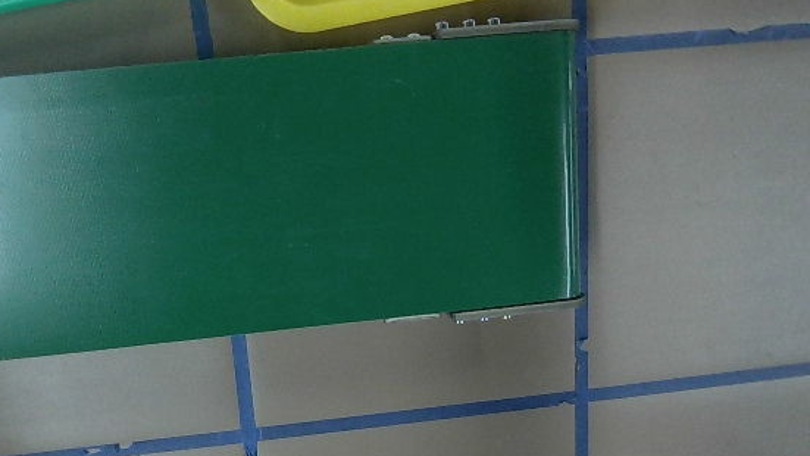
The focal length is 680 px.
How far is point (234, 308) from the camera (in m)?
0.381
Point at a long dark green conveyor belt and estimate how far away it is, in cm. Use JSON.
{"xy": [187, 200], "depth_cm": 36.9}
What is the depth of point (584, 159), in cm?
45.3
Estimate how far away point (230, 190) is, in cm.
37.0
